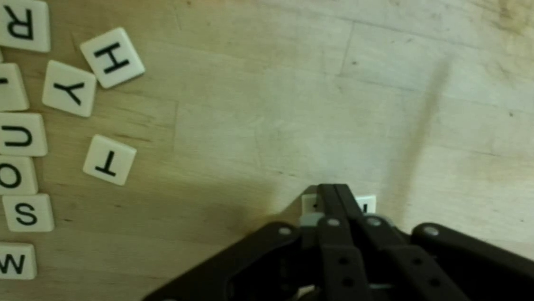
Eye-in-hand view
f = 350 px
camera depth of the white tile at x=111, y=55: 13.9 cm
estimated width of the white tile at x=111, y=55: 1.9 cm
